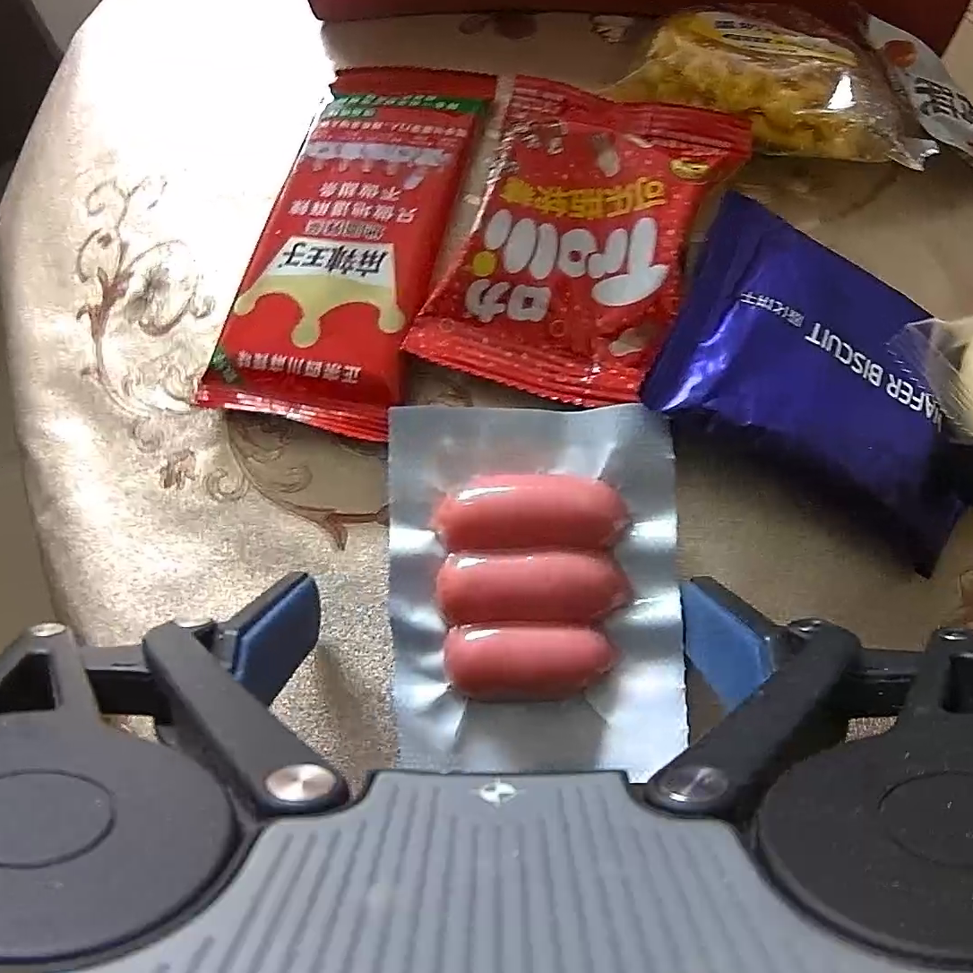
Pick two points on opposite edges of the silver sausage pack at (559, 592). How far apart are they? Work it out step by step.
True size: about 6.2 cm
Edges: (389, 594), (677, 591)
Apparent size = sqrt((677 - 389)^2 + (594 - 591)^2) = 288 px
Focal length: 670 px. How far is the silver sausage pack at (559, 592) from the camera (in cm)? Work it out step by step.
Depth = focal length * true size / apparent size = 670 * 6.2 / 288 = 14.4 cm
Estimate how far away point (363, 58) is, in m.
0.221
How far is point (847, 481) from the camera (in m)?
0.142
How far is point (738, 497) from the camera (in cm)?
15.7
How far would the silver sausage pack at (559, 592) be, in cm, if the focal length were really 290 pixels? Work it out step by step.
Depth = focal length * true size / apparent size = 290 * 6.2 / 288 = 6.2 cm
